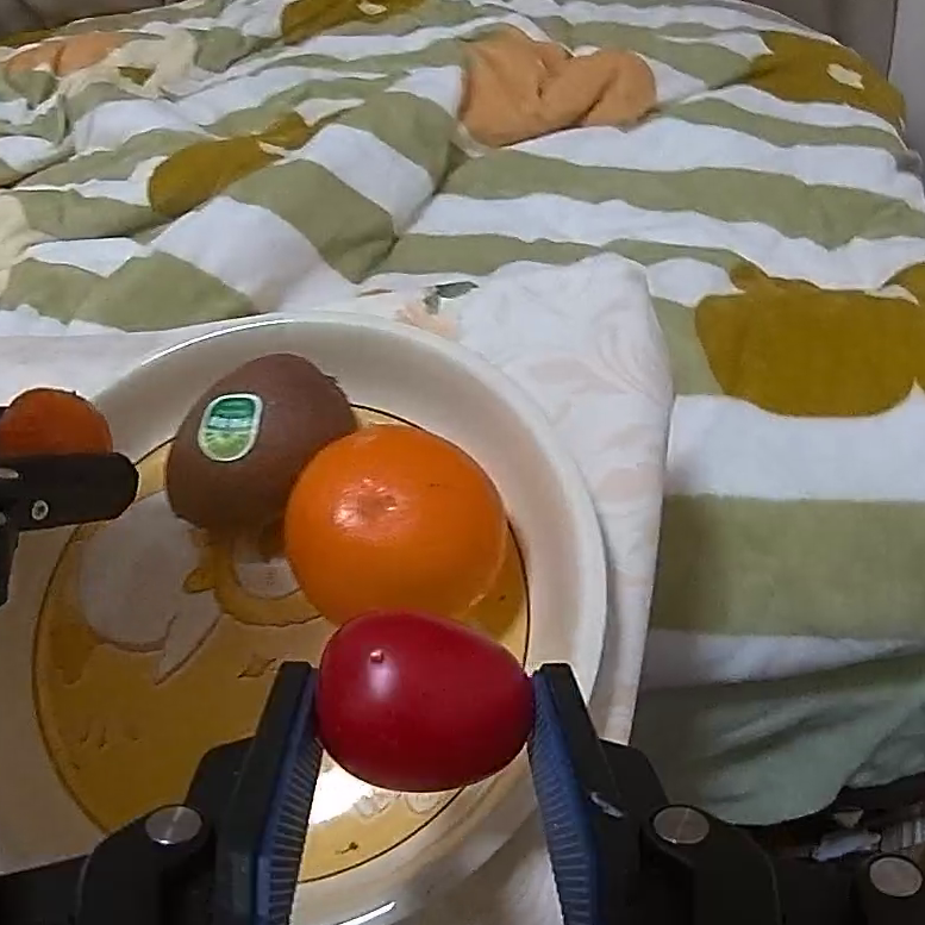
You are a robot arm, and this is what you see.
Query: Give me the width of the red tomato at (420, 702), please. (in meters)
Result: 0.034 meters
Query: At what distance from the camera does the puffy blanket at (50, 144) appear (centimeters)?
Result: 80.0 centimeters
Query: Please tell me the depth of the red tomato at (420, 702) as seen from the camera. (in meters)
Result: 0.105 meters
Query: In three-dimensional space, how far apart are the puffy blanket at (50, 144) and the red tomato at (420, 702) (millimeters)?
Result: 992 millimeters
